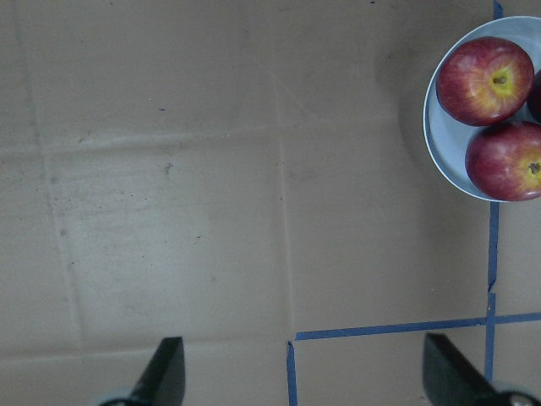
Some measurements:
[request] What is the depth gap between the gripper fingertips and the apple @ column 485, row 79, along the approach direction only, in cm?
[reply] Approximately 19cm
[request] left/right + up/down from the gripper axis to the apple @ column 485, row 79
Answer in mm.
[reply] Right: 170mm / up: 146mm
